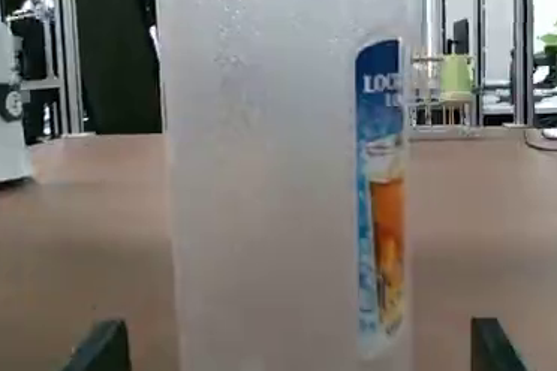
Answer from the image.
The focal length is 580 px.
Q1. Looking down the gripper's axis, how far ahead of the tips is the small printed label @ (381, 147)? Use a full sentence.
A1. Along the tool axis, the small printed label @ (381, 147) sits beyond the tool tip by 3.3 centimeters.

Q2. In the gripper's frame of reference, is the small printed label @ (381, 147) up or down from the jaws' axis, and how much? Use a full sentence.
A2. The up/down offset of the small printed label @ (381, 147) from the tool axis, in the tool frame, is 4.3 centimeters up.

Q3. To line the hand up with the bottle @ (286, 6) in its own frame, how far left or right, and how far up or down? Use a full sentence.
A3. The sideways and vertical offset from the gripper's axis to the bottle @ (286, 6) is 0.6 centimeters to the left and 8.6 centimeters up.

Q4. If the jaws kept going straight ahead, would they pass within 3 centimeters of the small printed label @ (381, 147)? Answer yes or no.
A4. No

